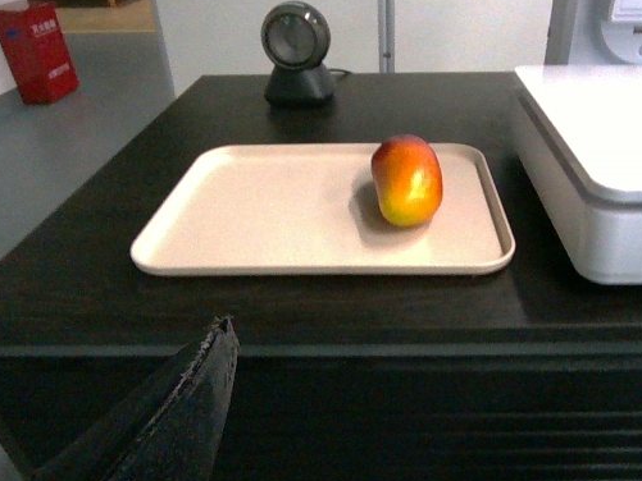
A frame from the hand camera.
Tell me the sideways offset of the beige tray relative to the end effector.
4.6 in left
Advance the TCP 9.1 in along its approach direction: would it remain short of the mango?
Yes
What forward distance along the gripper's axis separates the fingertips from the beige tray?
12.2 in
